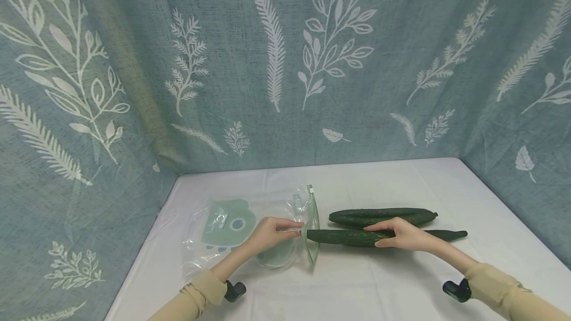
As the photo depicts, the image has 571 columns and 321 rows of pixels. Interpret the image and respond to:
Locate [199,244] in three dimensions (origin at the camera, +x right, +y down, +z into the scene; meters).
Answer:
(-0.243, 0.238, 0.557)

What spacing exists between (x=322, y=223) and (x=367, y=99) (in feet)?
1.291

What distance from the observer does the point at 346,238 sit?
1.620 feet

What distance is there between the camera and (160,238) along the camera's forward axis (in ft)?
1.870

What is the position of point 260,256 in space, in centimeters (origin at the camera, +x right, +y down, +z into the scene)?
(-8.2, 25.5, 52.3)

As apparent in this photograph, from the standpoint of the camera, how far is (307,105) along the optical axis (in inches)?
23.60

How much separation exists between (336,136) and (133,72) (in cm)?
54.9

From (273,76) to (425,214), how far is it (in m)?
0.547

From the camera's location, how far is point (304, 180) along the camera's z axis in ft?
2.403

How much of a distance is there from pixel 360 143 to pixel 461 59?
338 millimetres

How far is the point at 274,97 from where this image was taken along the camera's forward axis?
0.563 metres

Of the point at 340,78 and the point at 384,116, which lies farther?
the point at 384,116

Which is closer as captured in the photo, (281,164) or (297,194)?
(297,194)

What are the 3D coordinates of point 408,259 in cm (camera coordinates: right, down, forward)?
(26.4, 25.9, 51.3)

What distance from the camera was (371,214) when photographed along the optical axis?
58.6cm

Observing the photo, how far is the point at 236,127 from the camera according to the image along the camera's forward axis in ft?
2.078

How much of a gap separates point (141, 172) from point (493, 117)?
965 millimetres

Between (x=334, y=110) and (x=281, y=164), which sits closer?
(x=334, y=110)

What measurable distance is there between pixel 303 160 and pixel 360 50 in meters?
0.399

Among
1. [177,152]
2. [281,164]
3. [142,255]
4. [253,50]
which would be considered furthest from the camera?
[281,164]

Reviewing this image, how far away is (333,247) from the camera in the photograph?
0.545m

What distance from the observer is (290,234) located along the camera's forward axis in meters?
0.495

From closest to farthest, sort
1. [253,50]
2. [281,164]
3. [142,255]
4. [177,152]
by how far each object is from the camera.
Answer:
[253,50], [142,255], [177,152], [281,164]
